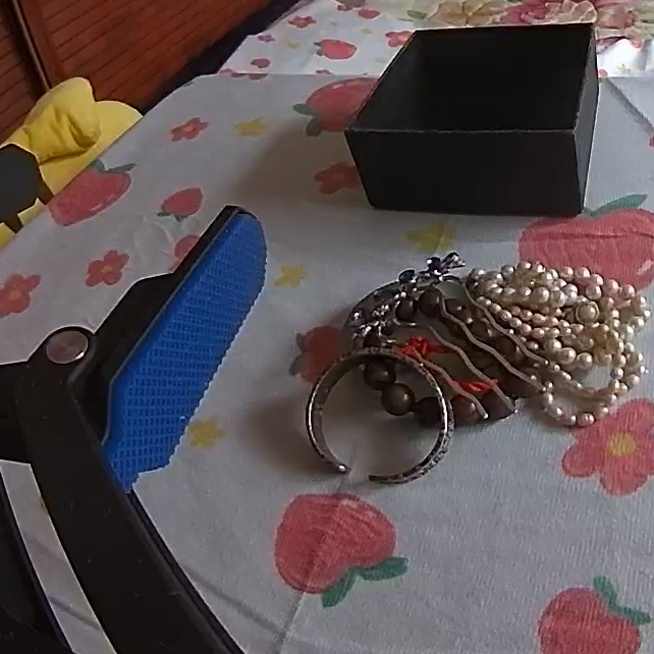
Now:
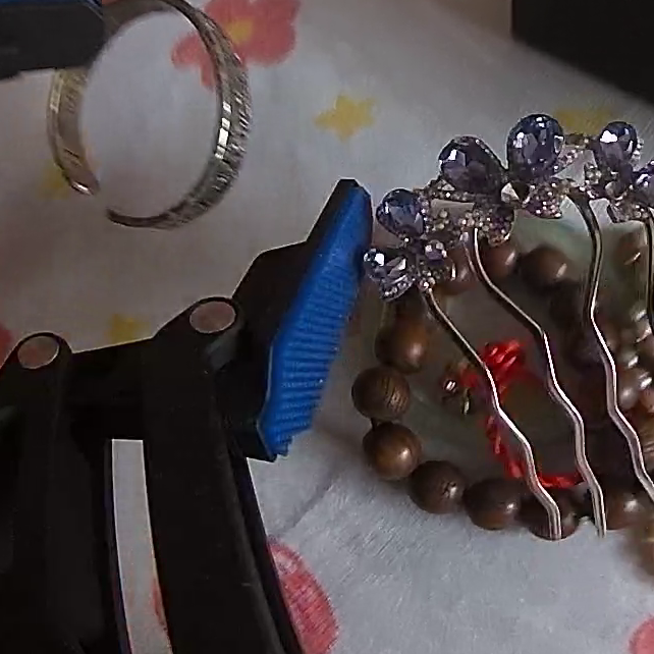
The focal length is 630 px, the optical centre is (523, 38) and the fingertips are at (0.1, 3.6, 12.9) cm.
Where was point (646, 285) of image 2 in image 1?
[481, 287]
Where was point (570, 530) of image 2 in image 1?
[497, 419]
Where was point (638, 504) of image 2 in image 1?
[529, 393]
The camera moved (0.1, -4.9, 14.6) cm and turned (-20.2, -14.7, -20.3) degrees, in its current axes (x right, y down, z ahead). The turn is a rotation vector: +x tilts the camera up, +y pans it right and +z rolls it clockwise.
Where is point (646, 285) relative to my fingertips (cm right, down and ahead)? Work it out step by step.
Same point in image 1: (481, 287)
Lens distortion: noticeable, but triangulation still works here
Corrected for the turn = (481, 287) rotated by (20.2, 14.7, 20.3) degrees = (599, 57)
Disparity in y = 57 − 285 = -228 px
Pixels from centre = 57 − 38 = 19 px
Depth = (focal length × move down − pixels from centre × move ahead) ÷ disparity = (630 × (-4.9) − 19 × 14.6) ÷ (-228) = (-3087 − 277.4) ÷ (-228) = -3364.4 ÷ (-228) = 14.8 cm
Right of the camera ≈ 3.1 cm
Down from the camera ≈ 6.2 cm
Offset = (right, down, depth) − fingertips = (3.1, 6.2, 14.8) − (0.1, 3.6, 12.9) = (3.0, 2.6, 1.9) cm
If I closed now, would that point be between the fingertips? no
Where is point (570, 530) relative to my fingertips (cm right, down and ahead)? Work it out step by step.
Same point in image 1: (497, 419)
Lens distortion: too large to triangulate
Depth ≈ 11.0 cm
Right of the camera ≈ 1.1 cm
Down from the camera ≈ 11.2 cm
Offset = (right, down, depth) − fingertips = (1.1, 11.2, 11.0) − (0.1, 3.6, 12.9) = (1.0, 7.6, -1.9) cm
If I closed now, would that point be between the fingertips? no
